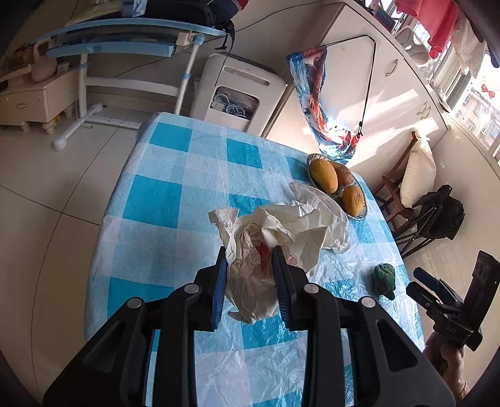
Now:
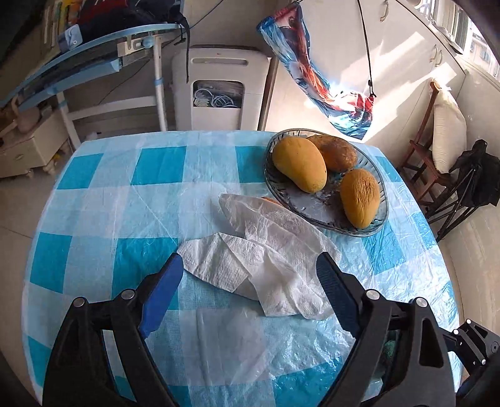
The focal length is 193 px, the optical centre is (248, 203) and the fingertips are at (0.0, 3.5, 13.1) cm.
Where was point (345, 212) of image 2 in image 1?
[345, 207]
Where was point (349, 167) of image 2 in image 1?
[347, 184]
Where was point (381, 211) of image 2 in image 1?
[363, 211]
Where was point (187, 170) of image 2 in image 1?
[263, 163]
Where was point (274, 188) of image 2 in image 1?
[314, 185]
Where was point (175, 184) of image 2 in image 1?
[259, 169]
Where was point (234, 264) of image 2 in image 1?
[305, 216]
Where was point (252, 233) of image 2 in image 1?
[310, 204]
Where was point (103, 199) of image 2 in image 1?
[207, 164]
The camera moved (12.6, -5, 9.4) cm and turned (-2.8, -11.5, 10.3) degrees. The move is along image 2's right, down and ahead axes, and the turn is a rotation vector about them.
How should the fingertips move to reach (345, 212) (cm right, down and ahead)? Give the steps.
Same point in image 1: (345, 207)
Lens distortion: too large to triangulate
Depth ≈ 16.1 cm
Right of the camera ≈ 8.9 cm
Down from the camera ≈ 0.8 cm
Offset = (right, down, depth) - fingertips = (8.9, 0.8, 16.1) - (0.0, 3.5, 13.1) = (8.9, -2.7, 3.0) cm
Between the fingers? no
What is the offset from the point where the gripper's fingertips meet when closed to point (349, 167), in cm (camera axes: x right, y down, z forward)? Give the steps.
Same point in image 1: (347, 184)
Lens distortion: too large to triangulate
Depth ≈ 17.7 cm
Right of the camera ≈ 10.4 cm
Down from the camera ≈ -3.7 cm
Offset = (right, down, depth) - fingertips = (10.4, -3.7, 17.7) - (0.0, 3.5, 13.1) = (10.4, -7.2, 4.6) cm
Between the fingers? no
